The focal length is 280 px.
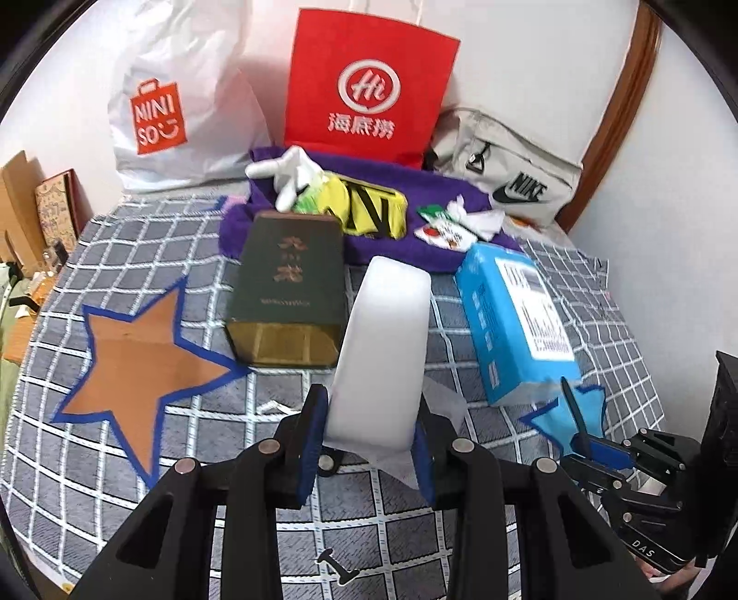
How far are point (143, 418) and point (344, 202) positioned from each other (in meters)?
0.264

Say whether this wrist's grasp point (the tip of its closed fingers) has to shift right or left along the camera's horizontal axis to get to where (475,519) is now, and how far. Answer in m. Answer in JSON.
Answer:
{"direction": "right", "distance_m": 0.025}

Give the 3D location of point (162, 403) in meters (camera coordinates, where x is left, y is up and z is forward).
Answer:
(0.152, -0.062, 0.168)

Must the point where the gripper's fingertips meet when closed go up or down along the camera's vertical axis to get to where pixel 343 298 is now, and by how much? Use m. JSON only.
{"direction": "up", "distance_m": 0.050}

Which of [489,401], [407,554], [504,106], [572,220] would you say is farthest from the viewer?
[572,220]

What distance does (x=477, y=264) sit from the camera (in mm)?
262

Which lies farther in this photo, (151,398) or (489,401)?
(489,401)

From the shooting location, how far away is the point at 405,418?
0.305 ft

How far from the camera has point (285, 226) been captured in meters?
0.217

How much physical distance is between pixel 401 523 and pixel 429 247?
25.4 cm

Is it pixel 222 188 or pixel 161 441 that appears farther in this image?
pixel 222 188

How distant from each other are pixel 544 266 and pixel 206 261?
0.490 m

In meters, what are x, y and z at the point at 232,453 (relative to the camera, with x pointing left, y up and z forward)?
(0.090, -0.091, 0.163)

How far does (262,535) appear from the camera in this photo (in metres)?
0.045

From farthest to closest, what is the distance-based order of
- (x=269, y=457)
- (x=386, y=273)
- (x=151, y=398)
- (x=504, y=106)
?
(x=504, y=106)
(x=151, y=398)
(x=386, y=273)
(x=269, y=457)

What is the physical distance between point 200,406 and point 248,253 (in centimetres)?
11.9

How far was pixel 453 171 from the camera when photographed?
42.7 centimetres

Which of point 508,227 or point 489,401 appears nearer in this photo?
point 489,401

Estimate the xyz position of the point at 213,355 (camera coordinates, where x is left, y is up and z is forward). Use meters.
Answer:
(0.120, -0.027, 0.203)

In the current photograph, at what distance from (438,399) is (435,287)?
0.128 m

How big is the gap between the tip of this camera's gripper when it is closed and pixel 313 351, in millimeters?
76

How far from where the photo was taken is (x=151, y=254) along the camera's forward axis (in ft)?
0.808

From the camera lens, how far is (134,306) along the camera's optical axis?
0.674 feet

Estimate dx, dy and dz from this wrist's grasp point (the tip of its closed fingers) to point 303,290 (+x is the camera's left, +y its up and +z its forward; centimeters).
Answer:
(3.9, 5.4, 5.1)

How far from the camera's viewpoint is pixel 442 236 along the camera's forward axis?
340 mm

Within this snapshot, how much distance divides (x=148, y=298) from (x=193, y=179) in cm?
20.5

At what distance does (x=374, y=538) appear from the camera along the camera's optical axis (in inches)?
5.91
